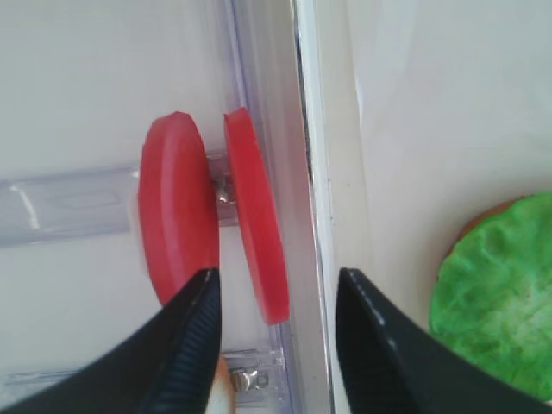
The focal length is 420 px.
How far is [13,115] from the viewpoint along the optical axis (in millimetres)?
199

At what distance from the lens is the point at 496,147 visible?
20.0 centimetres

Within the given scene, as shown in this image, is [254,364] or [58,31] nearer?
[58,31]

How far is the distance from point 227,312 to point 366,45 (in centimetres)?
15.4

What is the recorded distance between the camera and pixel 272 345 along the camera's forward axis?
0.239 meters

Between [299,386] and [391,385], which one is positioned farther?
[299,386]

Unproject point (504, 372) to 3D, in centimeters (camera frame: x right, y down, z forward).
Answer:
(11.7, 9.4, 21.8)

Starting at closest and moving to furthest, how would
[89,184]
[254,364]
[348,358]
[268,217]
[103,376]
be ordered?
[103,376] < [348,358] < [268,217] < [89,184] < [254,364]

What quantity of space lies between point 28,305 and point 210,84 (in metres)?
0.157

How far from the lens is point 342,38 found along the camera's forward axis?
0.186m

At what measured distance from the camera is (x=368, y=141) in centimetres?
20.1

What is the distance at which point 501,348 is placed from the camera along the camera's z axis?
213mm

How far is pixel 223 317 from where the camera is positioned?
23.4cm

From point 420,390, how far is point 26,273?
223mm

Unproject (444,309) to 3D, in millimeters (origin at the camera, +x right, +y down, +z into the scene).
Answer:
(80, 58, 204)

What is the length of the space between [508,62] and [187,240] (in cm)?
15.8

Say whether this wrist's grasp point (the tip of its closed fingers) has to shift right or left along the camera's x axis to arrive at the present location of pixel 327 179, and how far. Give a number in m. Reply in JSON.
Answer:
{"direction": "right", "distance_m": 0.024}

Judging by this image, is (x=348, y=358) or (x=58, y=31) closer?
(x=348, y=358)

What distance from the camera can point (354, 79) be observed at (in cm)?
19.2

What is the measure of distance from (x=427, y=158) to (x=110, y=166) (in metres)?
0.152

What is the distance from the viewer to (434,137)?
0.654 feet

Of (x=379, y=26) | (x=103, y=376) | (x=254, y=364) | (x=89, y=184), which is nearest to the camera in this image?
(x=103, y=376)

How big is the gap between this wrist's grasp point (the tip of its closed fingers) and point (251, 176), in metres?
0.034

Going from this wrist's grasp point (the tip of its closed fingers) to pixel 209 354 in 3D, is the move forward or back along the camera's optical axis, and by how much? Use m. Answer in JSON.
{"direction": "back", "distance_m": 0.020}

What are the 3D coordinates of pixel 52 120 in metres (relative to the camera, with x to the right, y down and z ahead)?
(-0.105, -0.032, 0.199)

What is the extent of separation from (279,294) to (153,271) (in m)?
0.041

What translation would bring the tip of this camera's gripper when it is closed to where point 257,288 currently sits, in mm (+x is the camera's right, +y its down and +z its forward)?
(-8, 7, 27)
